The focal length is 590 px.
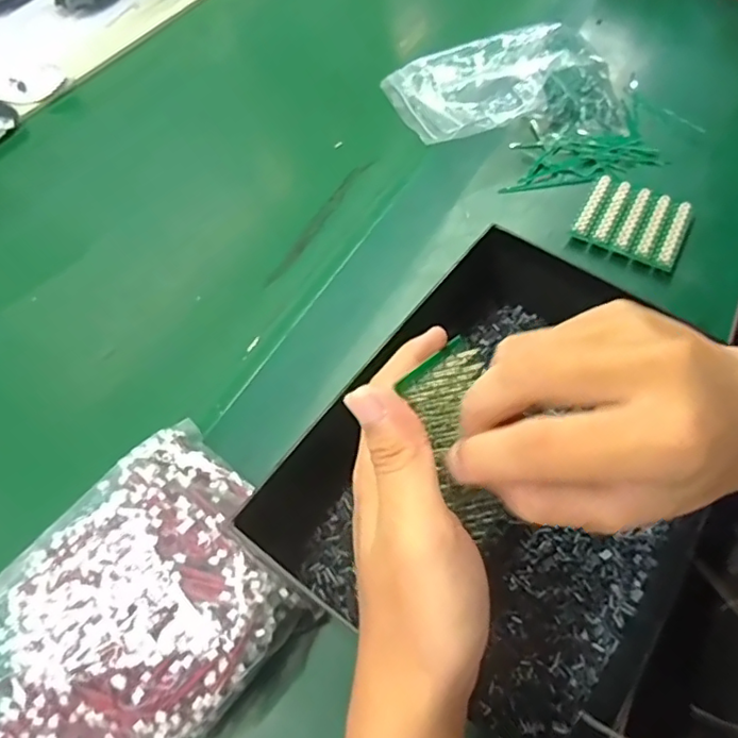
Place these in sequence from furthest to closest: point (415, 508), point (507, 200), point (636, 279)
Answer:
point (507, 200), point (636, 279), point (415, 508)

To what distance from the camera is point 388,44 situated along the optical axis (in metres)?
0.959

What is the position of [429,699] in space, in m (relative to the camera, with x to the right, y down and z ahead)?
(0.020, 0.103, 0.190)

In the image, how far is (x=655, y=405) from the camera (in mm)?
166

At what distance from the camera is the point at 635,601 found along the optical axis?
29.2 centimetres

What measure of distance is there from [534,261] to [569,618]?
0.664 feet

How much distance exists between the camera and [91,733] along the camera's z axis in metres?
0.309

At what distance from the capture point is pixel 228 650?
301 mm

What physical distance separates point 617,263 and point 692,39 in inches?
17.94

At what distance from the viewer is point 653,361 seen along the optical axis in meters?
0.172

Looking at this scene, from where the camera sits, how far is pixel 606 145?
0.535m

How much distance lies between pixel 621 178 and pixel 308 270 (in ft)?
0.956

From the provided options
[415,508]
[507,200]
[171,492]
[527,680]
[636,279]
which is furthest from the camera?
[507,200]

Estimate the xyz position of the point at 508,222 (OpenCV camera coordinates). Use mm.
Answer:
(121, -125, 490)

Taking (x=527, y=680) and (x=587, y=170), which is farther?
(x=587, y=170)

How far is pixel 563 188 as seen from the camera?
50.2cm

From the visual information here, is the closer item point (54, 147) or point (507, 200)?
point (507, 200)

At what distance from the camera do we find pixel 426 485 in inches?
7.81

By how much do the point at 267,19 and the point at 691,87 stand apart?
1.964 ft

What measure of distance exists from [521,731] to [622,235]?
1.182 ft

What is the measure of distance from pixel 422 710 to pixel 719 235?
0.465 metres

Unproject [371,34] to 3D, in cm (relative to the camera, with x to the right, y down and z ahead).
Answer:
(0.8, -54.3, 94.3)

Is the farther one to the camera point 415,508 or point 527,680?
point 527,680
